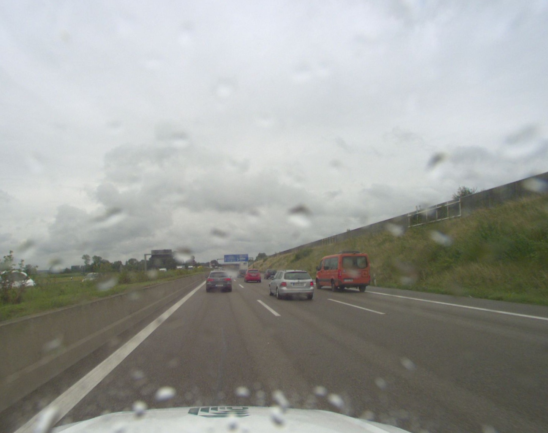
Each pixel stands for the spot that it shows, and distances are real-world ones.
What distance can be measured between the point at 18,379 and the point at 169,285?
46.6 ft

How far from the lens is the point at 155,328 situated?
8.84 metres

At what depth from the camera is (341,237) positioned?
80456mm

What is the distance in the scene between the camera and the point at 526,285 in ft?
69.4

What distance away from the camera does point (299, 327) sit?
929 centimetres

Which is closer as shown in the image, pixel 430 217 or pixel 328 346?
pixel 328 346

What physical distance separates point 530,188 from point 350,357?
34.2 metres

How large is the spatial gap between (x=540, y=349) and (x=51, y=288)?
1114 centimetres

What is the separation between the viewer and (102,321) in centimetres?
705

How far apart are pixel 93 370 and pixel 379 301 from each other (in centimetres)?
1427

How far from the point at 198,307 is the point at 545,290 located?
16783 millimetres

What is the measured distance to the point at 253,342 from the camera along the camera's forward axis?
24.2 ft

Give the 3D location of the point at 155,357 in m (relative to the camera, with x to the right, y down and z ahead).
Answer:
(-2.04, 2.38, 5.86)

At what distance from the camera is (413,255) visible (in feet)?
123

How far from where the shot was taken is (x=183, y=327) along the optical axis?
9.04 meters

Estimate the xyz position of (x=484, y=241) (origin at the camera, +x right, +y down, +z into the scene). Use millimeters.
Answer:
(13681, 1842, 27337)

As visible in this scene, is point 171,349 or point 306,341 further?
point 306,341

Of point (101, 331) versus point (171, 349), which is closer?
point (171, 349)

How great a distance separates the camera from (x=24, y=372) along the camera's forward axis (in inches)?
152

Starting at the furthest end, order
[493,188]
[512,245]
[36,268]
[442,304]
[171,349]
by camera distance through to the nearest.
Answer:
[493,188]
[512,245]
[442,304]
[36,268]
[171,349]

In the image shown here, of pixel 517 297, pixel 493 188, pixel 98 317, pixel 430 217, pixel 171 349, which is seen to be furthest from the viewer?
pixel 430 217

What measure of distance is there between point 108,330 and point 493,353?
7298 mm

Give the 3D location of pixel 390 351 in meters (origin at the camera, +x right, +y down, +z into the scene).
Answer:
(2.03, 2.41, 6.78)
